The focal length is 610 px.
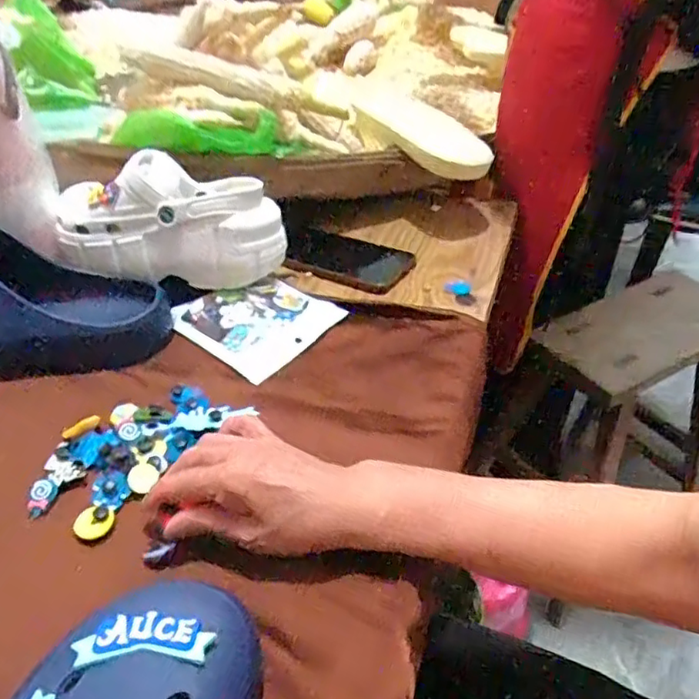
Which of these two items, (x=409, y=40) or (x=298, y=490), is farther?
(x=409, y=40)

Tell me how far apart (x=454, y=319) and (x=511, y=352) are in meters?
0.333

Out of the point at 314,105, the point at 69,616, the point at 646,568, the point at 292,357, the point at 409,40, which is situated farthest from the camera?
the point at 409,40

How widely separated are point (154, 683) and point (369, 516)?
0.139 meters

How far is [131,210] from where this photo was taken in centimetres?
57.6

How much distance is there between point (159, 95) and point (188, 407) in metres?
0.377

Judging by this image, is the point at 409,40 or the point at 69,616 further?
the point at 409,40

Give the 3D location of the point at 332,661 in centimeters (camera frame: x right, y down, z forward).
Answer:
(-0.9, 17.0, 33.3)

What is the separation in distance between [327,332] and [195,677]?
332mm

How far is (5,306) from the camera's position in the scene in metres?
0.509

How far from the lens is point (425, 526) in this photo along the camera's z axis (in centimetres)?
35.7

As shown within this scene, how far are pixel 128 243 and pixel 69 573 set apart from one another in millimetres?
299

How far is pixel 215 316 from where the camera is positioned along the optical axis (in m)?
0.574

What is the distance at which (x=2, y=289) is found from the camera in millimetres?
509

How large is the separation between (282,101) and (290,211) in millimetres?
118

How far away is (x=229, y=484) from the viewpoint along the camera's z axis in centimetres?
35.4

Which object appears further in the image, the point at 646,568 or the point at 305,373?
the point at 305,373

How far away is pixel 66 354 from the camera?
0.527 metres

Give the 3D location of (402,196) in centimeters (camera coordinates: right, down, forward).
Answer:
(6.4, -18.5, 74.1)

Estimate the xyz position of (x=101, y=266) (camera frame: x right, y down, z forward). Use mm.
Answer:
(-245, -82, 604)

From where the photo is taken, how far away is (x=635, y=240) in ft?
4.580

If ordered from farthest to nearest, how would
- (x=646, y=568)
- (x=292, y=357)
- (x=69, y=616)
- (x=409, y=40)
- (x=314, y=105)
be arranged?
(x=409, y=40), (x=314, y=105), (x=292, y=357), (x=69, y=616), (x=646, y=568)

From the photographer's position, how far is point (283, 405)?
0.492 metres
